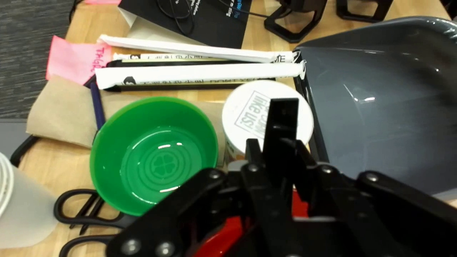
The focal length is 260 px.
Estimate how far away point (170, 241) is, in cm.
8.2
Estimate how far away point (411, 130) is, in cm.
30.9
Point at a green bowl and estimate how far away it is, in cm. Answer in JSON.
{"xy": [154, 146], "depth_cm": 29.4}
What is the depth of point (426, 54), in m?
0.341
